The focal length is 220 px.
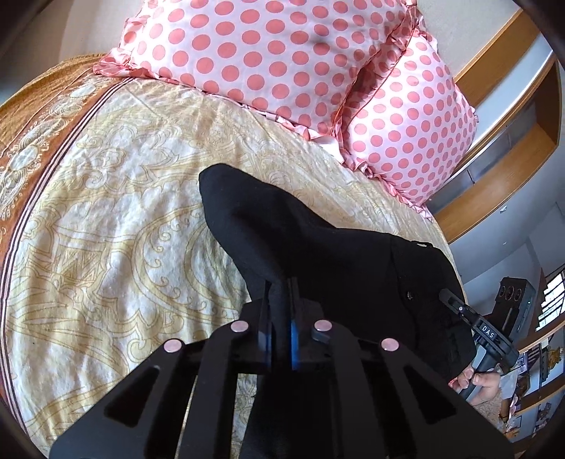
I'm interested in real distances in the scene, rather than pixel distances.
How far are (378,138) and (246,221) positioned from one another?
0.403 metres

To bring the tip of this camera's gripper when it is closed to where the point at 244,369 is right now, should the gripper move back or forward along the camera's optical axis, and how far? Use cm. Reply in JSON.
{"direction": "back", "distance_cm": 6.4}

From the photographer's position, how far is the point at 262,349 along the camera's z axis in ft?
0.234

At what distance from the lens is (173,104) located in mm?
232

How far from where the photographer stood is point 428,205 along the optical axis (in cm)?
139.4

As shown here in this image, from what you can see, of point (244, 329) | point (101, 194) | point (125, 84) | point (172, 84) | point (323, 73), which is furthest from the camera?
point (323, 73)

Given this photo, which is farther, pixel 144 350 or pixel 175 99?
pixel 175 99

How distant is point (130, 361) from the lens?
0.087 metres

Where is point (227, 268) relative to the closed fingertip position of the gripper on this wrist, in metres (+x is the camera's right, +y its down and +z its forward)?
(-0.042, -0.006, 0.030)

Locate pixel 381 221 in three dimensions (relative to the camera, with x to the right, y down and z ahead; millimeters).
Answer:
(180, -16, 363)

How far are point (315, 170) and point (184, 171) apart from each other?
204 mm

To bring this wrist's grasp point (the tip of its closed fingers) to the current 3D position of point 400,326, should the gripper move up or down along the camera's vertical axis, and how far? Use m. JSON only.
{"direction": "down", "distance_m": 0.066}

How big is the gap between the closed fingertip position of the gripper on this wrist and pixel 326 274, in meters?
0.062

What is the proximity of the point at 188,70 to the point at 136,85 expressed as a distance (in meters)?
0.085

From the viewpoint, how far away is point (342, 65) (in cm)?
29.8

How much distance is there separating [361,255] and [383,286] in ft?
0.145

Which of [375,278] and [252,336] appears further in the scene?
[375,278]

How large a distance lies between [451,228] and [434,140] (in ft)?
4.581

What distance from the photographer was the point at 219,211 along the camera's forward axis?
5.86 inches

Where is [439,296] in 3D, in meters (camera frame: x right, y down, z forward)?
(0.208, 0.086, 0.222)

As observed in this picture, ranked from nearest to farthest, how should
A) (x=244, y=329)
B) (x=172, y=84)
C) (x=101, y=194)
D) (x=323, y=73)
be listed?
1. (x=244, y=329)
2. (x=101, y=194)
3. (x=172, y=84)
4. (x=323, y=73)

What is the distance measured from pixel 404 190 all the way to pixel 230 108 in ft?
1.529

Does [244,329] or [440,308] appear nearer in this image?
[244,329]

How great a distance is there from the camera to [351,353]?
0.063 metres

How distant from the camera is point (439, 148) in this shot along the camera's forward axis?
407 millimetres

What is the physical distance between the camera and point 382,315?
18.8 centimetres

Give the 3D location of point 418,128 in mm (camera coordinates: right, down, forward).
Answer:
(302, -227, 372)
